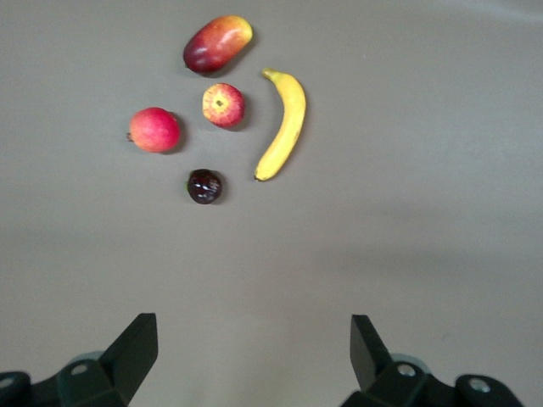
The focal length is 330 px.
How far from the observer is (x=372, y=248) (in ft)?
1.96

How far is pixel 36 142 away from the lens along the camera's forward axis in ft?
2.00

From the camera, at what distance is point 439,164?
57.1cm

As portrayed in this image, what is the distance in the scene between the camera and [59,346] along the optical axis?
66.4cm

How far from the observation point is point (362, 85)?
1.847 feet

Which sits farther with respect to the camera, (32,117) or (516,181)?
(32,117)

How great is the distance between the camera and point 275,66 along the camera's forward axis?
0.57 meters

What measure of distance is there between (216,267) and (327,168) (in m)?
0.28

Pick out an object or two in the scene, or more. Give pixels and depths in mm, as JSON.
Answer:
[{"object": "banana", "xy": [282, 125], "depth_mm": 549}, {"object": "apple", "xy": [224, 106], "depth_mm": 519}]

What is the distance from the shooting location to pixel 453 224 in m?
0.58

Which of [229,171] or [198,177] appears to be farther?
[229,171]

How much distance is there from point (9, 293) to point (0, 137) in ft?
1.01

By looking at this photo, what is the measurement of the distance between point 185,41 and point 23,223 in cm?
46.7

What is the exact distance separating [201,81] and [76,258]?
16.34 inches

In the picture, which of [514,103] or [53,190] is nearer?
[514,103]

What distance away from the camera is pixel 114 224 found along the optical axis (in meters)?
0.62

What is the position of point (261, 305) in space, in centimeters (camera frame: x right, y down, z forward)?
(-2.4, 18.8, 62.5)

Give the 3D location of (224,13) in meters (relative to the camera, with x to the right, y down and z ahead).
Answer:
(-0.086, -0.333, 0.562)
